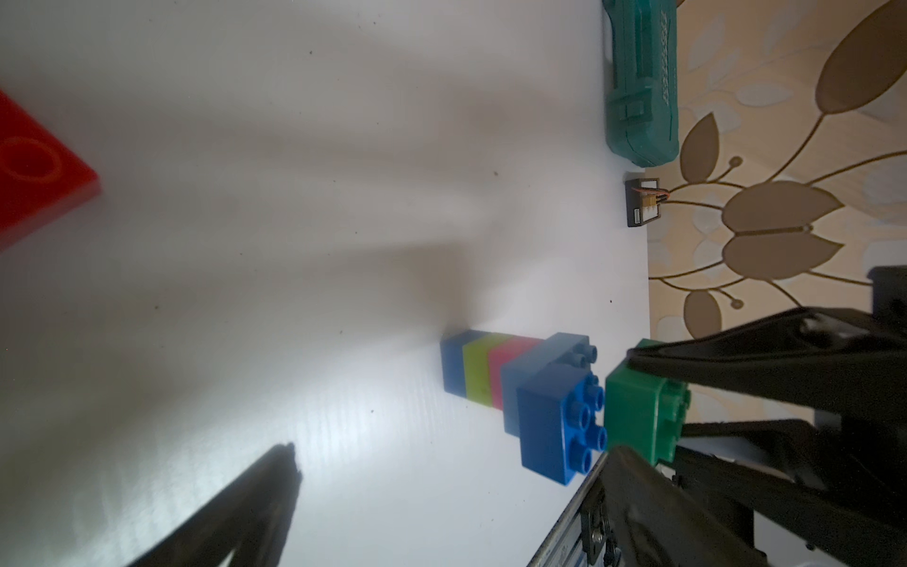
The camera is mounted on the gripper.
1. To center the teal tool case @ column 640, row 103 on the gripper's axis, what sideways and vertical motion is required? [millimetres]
Right: 230 mm, up: 97 mm.
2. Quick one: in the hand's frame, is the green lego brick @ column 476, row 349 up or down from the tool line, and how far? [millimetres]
Down: 23 mm.
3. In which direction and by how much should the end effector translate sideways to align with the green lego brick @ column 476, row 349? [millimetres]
Right: 14 mm.
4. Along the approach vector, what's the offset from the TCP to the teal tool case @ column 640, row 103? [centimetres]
37.3 cm.
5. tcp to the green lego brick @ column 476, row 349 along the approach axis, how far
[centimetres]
8.0 cm.
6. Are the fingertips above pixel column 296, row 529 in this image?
Yes.
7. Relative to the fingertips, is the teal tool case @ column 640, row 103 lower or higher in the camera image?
Higher.
